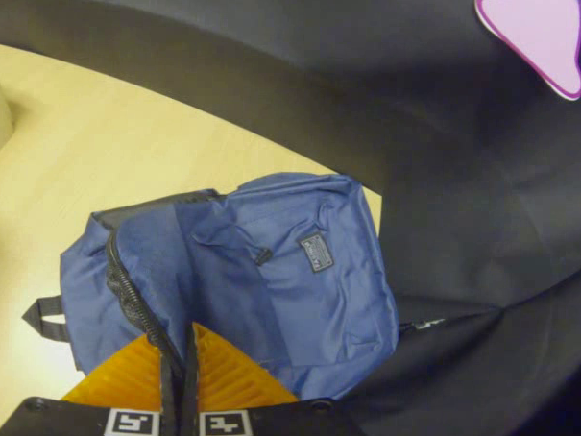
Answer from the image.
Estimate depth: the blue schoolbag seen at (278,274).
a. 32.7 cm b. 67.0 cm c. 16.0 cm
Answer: a. 32.7 cm
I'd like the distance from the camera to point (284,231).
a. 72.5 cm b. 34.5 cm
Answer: b. 34.5 cm
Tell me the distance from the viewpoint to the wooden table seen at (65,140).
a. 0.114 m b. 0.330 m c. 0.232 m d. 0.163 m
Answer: b. 0.330 m
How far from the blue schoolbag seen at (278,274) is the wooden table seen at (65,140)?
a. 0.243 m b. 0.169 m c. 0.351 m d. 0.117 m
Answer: c. 0.351 m
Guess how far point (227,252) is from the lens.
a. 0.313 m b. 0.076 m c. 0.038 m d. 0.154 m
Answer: a. 0.313 m
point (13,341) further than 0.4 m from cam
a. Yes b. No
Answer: b. No
